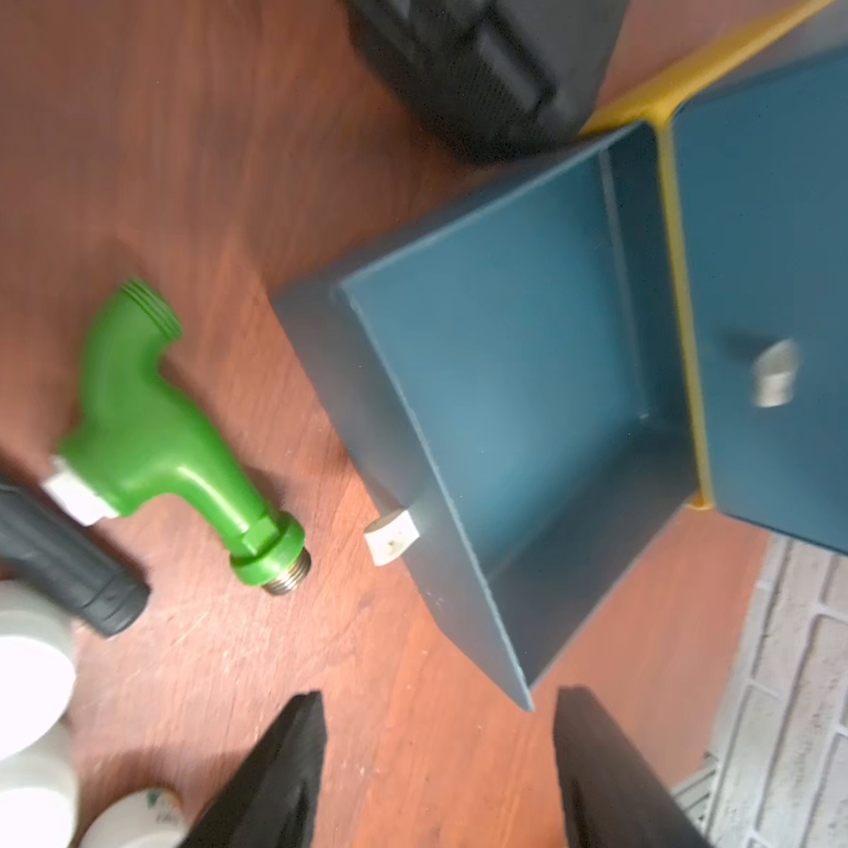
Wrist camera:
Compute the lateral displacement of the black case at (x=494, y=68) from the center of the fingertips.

right: 1.5 cm

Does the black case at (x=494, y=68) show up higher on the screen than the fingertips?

yes

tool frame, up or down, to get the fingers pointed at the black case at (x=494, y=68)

up

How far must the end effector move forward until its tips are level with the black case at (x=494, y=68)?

11.0 cm

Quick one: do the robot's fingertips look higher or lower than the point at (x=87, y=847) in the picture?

higher

